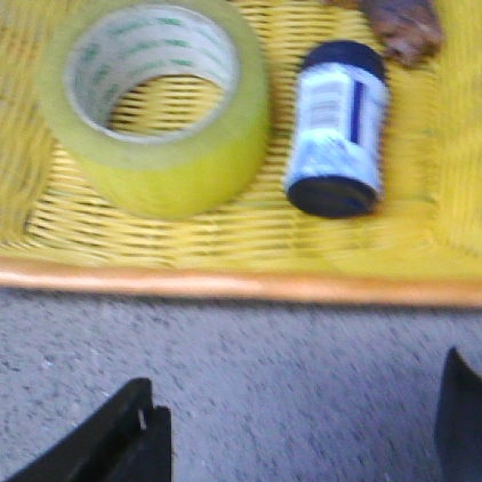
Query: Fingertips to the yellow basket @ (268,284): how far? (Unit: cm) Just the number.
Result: 10.9
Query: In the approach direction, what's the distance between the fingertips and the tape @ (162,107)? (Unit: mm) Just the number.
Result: 239
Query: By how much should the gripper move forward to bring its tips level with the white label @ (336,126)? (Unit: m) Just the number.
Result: 0.173
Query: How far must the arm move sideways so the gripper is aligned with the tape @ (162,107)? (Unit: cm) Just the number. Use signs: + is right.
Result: -7.8
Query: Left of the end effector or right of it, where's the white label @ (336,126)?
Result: right
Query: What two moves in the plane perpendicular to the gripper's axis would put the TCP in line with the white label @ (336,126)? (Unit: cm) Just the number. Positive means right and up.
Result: 1.8, 3.7
